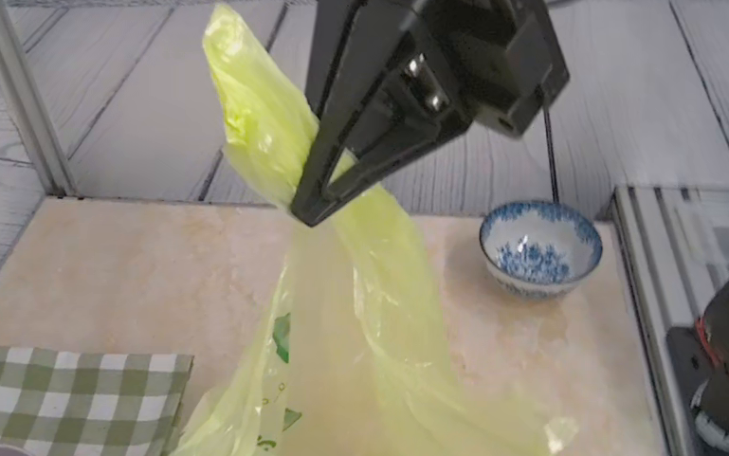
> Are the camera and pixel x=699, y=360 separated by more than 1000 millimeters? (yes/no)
no
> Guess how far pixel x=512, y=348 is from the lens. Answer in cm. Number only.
62.5
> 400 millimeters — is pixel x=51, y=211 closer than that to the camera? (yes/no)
no
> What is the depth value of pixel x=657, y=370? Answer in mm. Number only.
615
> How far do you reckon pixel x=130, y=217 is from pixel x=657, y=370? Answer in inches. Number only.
23.3
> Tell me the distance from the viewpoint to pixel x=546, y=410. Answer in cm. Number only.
57.7
